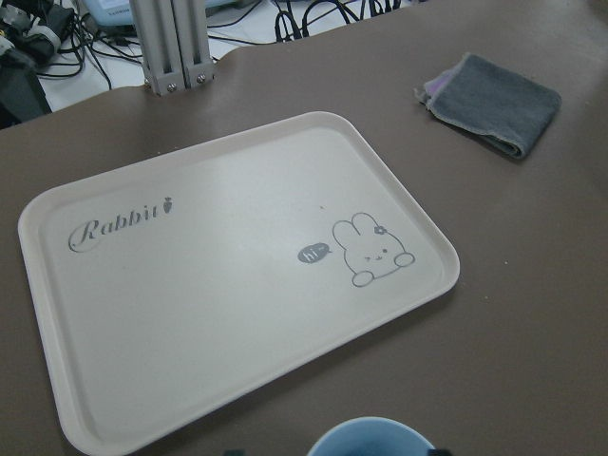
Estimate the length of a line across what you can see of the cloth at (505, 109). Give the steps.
Physical size ≈ 12.8 cm
Endpoints: (439, 75), (544, 129)
Apparent size = √((544 − 439)² + (129 − 75)²) = 118 px
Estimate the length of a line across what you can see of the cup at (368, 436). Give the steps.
Physical size ≈ 4.8 cm
Endpoints: (322, 436), (422, 436)
Apparent size = 422 − 322 = 100 px
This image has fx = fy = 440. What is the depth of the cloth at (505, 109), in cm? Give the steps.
Distance = focal length × physical size / apparent size = 440 × 12.8 / 118 = 47.7 cm
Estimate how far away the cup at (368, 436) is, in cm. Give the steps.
Distance = focal length × physical size / apparent size = 440 × 4.8 / 100 = 21.1 cm
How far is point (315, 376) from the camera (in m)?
0.308
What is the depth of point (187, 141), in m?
0.427
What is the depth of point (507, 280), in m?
0.366
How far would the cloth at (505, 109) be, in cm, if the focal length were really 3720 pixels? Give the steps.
Distance = focal length × physical size / apparent size = 3720 × 12.8 / 118 = 403.5 cm
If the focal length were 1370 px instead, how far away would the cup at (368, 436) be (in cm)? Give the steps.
Distance = focal length × physical size / apparent size = 1370 × 4.8 / 100 = 65.8 cm
